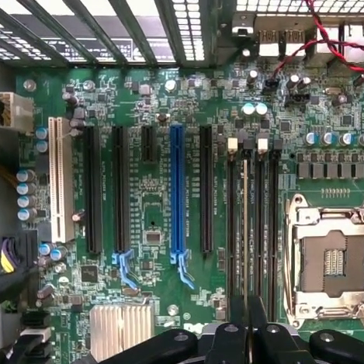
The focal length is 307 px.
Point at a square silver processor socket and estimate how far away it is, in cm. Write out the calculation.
Pixel: (333, 265)
Opposite edges: (335, 208), (335, 318)
Apparent span = 318 - 208 = 110 px
Actual span ≈ 8.4 cm
Distance from the camera = focal length * actual span / apparent span = 307 * 8.4 / 110 = 23.4 cm
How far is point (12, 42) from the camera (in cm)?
18.1
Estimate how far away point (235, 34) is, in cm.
19.8
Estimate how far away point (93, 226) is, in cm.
21.8
